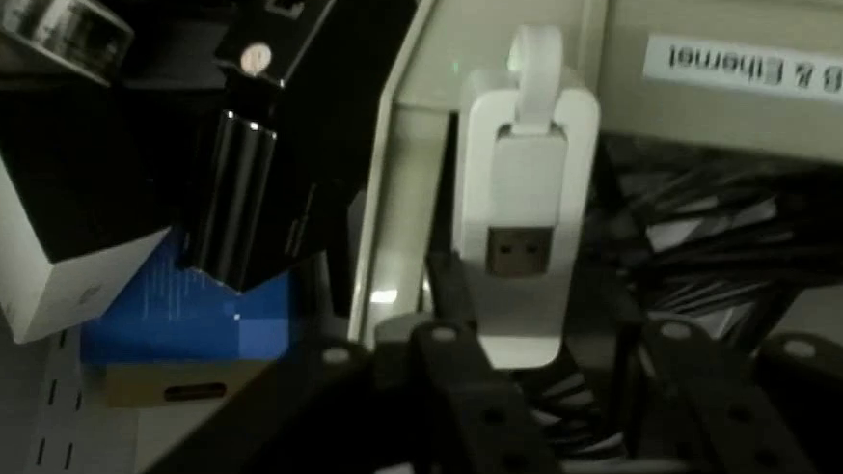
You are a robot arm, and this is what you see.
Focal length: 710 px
Is the USB port at (518, 245) more than 1in in width? Yes or no? -> No.
